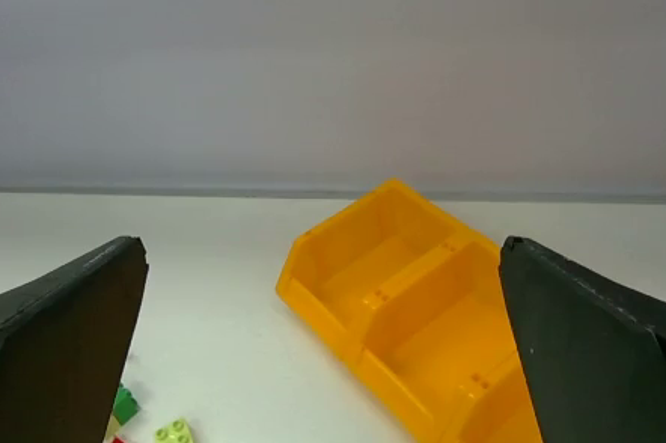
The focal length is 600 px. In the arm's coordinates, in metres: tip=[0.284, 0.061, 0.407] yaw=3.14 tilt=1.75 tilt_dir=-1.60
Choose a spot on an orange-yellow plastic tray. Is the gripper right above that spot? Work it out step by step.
Orange-yellow plastic tray: at (392, 281)
Where the gripper would land: below the picture
Error right in the picture ~ 0.016 m
Error up in the picture ~ 0.266 m
Picture right, in the arm's axes = (cos(yaw), sin(yaw)) = (cos(3.14), sin(3.14)) = (-1.000, 0.002)
Picture up, in the arm's axes = (-sin(yaw), cos(yaw)) = (-0.002, -1.000)
Move = error right * picture right + error up * picture up = 0.016 * (-1.000, 0.002) + 0.266 * (-0.002, -1.000) = (-0.017, -0.266) m
Goal = tip + move = (0.284, 0.061) + (-0.017, -0.266) = (0.267, -0.205) m
Length of the move = sqrt((-0.017)**2 + (-0.266)**2) = 0.267 m
Lined up (within 0.02 m)? 0.267 >= 0.02, so no
